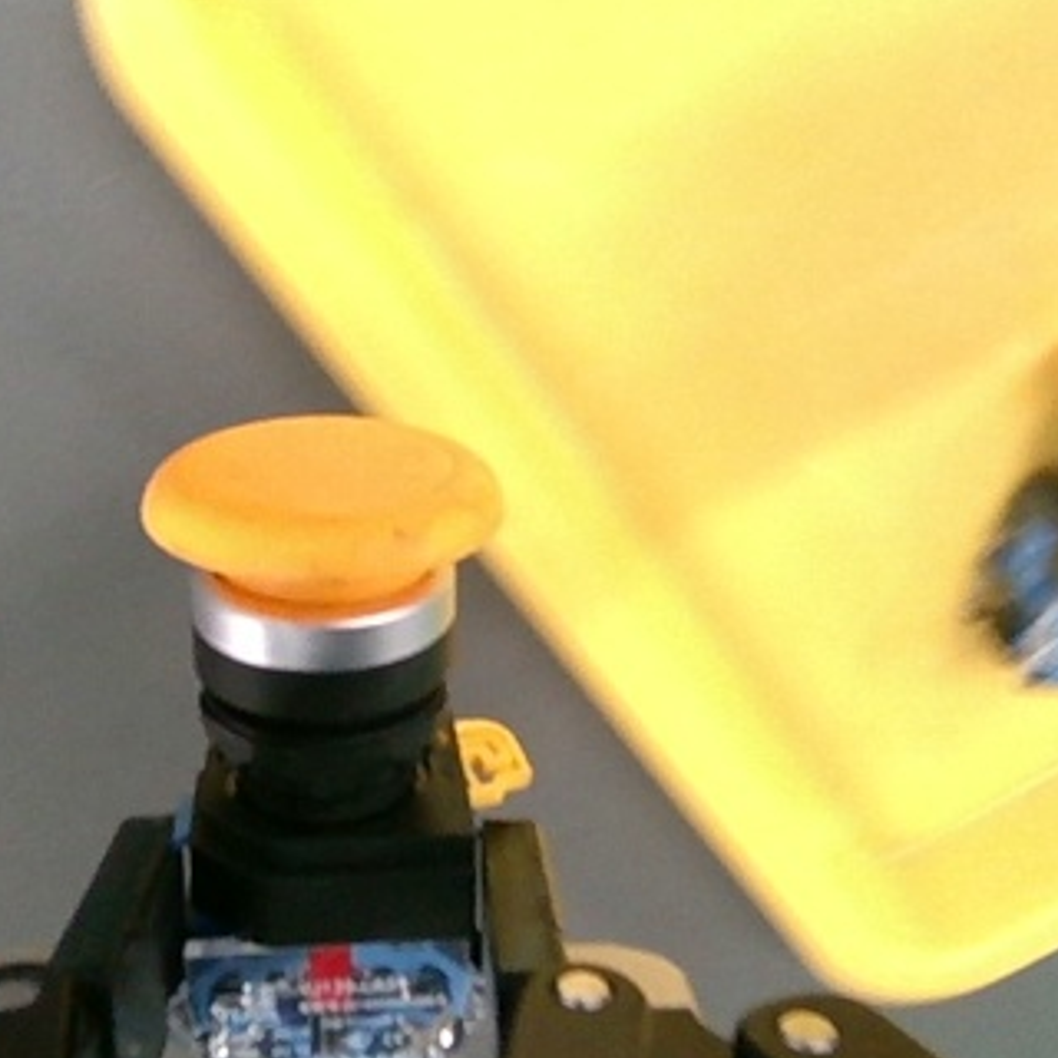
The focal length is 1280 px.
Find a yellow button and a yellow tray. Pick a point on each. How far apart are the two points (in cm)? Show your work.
Yellow button: at (315, 510), depth ≈ 13.4 cm
Yellow tray: at (689, 64), depth ≈ 24.9 cm
Gap in the image plane ≈ 10.6 cm
Depth gap = 24.9 - 13.4 = 11.5 cm
Straight-line distance = √(gap in the image plane² + depth gap²) = √(10.6² + 11.5²) = 15.6 cm
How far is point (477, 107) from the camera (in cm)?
24.9
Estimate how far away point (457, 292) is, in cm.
26.3
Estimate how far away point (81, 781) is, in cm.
31.5
